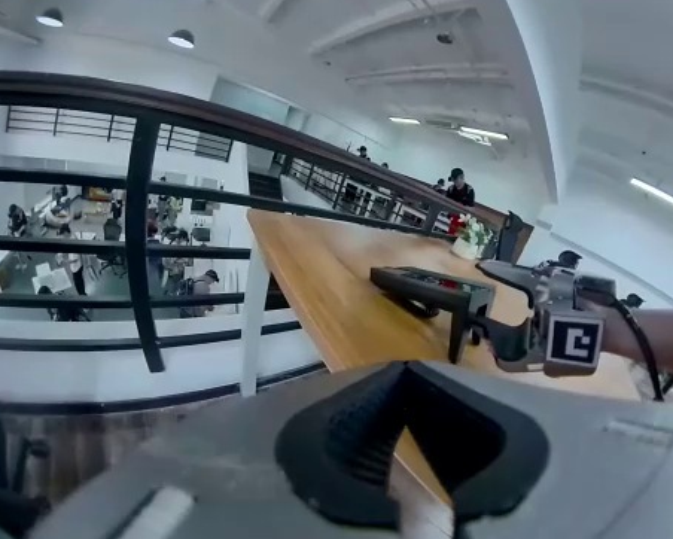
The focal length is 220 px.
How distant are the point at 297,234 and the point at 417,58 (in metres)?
4.675

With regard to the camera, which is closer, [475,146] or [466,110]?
[466,110]

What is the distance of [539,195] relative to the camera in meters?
3.470

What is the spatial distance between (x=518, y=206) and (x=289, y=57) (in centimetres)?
656.4

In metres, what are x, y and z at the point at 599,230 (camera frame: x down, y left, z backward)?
(-0.678, -5.173, -2.536)

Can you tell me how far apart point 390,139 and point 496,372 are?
6.928 metres

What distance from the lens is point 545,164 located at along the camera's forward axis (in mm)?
2012

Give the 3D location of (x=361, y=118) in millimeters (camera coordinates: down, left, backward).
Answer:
(-4268, -512, -5567)

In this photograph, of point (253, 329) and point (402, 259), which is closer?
point (402, 259)

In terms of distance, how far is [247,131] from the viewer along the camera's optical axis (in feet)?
1.799

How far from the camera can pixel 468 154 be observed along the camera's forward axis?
4.462 metres

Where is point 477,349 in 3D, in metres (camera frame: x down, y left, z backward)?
(0.139, -0.223, -0.315)

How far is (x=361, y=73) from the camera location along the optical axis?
4393mm

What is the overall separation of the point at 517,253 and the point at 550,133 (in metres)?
3.502

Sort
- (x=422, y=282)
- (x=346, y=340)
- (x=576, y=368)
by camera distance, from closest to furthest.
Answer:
1. (x=576, y=368)
2. (x=346, y=340)
3. (x=422, y=282)

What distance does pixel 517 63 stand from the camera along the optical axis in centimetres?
83.9

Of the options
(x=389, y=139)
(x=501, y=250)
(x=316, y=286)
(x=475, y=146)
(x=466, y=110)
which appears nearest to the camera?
(x=316, y=286)

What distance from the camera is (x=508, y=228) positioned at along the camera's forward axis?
1.460 metres

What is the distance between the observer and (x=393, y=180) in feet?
2.850

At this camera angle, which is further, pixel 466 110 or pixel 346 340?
pixel 466 110

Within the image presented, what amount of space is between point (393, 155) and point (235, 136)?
6.338 m

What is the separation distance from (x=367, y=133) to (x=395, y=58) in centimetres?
252.8

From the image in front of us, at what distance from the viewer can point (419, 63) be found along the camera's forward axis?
302.4cm
